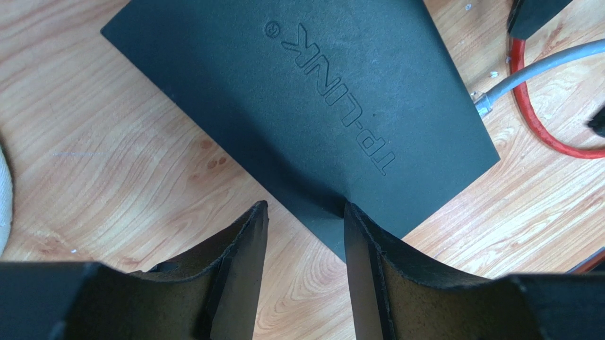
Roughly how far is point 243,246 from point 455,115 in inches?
4.49

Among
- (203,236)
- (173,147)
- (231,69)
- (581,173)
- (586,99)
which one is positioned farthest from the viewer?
(581,173)

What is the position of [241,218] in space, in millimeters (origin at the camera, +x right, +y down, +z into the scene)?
(-25, 18, 119)

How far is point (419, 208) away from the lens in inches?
6.33

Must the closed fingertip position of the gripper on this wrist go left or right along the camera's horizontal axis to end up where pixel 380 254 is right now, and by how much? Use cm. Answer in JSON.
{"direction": "right", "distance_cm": 2.1}

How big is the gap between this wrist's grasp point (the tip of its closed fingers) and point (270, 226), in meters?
0.04

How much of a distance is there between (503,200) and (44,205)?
0.880 feet

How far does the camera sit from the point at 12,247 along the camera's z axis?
0.15 m

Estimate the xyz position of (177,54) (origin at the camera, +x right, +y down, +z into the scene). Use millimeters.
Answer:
(-47, -43, 111)

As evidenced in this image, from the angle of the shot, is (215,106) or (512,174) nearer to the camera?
(215,106)

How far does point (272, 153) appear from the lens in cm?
13.3

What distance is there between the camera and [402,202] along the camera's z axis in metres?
0.16

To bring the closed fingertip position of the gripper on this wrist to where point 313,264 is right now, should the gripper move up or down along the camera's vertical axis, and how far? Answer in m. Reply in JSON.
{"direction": "down", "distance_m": 0.039}

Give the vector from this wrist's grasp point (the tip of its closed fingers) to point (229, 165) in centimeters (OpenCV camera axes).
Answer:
(-3.8, -2.3, 0.6)

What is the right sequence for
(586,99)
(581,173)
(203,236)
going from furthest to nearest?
1. (581,173)
2. (586,99)
3. (203,236)

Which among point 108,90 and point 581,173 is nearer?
point 108,90

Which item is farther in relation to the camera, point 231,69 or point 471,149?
point 471,149

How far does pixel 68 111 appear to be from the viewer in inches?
5.09

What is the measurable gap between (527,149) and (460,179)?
3.00 inches

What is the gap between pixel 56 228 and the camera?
14.8 cm

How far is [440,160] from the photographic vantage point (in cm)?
15.2

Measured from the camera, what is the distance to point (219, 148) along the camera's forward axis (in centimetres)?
15.1

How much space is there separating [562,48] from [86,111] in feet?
0.81

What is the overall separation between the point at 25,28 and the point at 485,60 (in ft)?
0.69

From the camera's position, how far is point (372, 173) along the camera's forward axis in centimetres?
14.7

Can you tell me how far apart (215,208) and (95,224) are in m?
0.06

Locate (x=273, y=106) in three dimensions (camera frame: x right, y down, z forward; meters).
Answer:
(-0.014, -0.027, 0.125)
